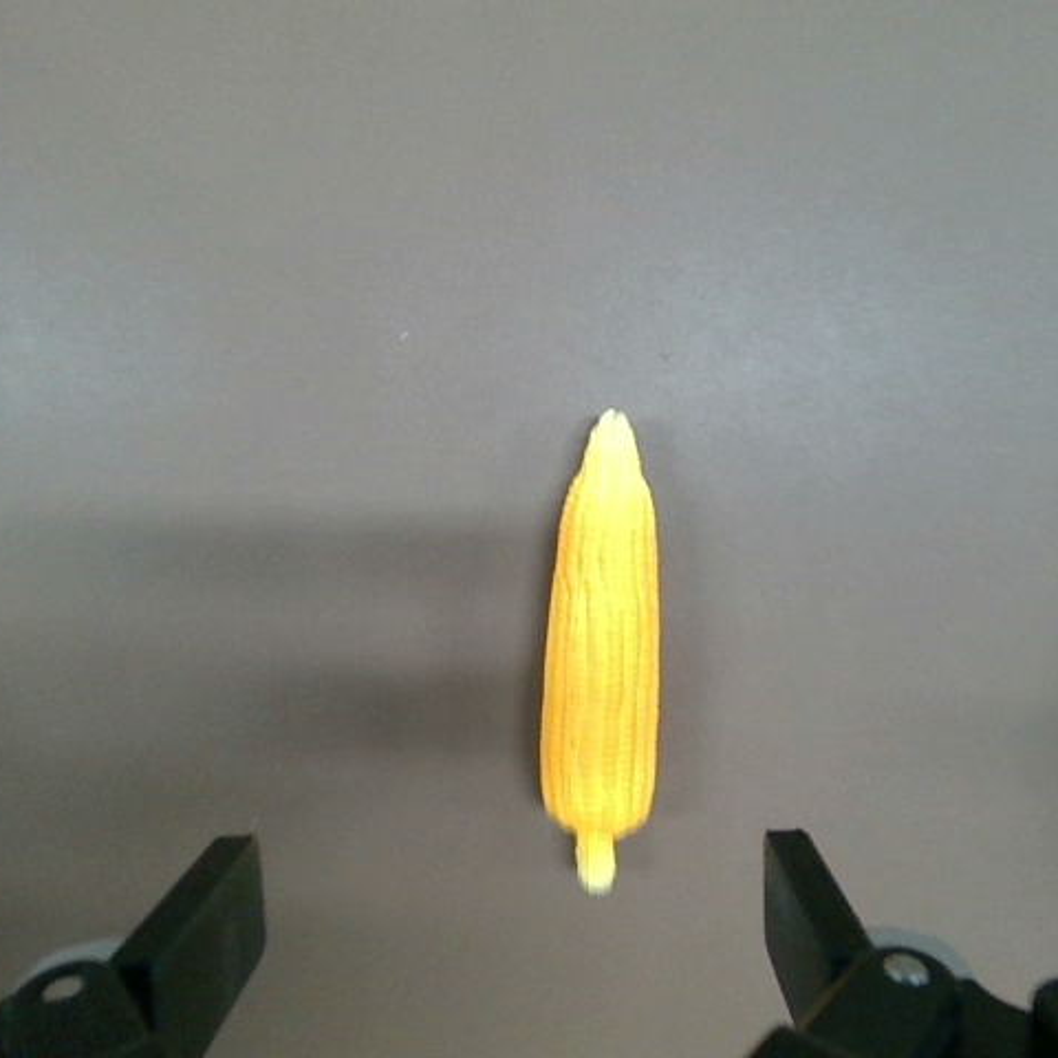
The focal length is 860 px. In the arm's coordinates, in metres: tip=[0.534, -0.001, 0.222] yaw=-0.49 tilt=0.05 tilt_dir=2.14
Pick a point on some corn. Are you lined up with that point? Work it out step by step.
Corn: pixel (605, 629)
Spot straight below the gripper: (558, 639)
Error right in the picture ~ 0.019 m
Error up in the picture ~ 0.005 m
Picture right, in the arm's axes = (cos(yaw), sin(yaw)) = (cos(-0.49), sin(-0.49)) = (0.882, -0.471)
Picture up, in the arm's axes = (-sin(yaw), cos(yaw)) = (0.471, 0.882)
Move = error right * picture right + error up * picture up = 0.019 * (0.882, -0.471) + 0.005 * (0.471, 0.882) = (0.019, -0.005) m
Goal = tip + move = (0.534, -0.001) + (0.019, -0.005) = (0.553, -0.006) m
Distance to move = sqrt(0.019**2 + (-0.005)**2) = 0.01965 m
Lined up (within 0.02 m)? 0.01965 < 0.02, so yes
